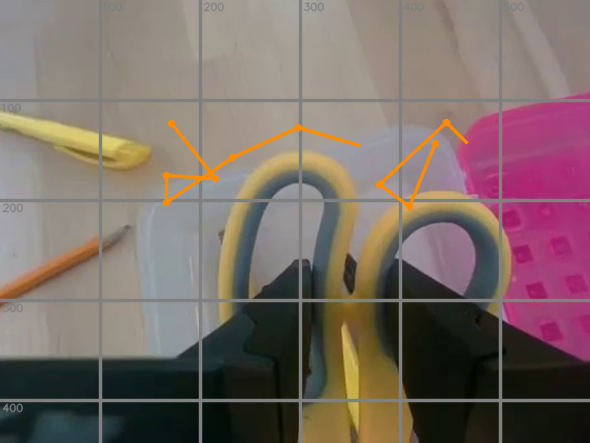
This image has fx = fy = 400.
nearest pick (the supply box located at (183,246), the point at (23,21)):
The supply box located at (183,246)
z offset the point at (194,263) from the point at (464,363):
12.9 cm
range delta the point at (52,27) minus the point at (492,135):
7.1 cm
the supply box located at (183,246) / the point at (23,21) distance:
18.4 cm
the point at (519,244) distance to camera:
17.2 cm
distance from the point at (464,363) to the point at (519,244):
13.1 cm
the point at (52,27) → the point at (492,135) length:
25.8 cm
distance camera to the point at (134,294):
19.2 cm
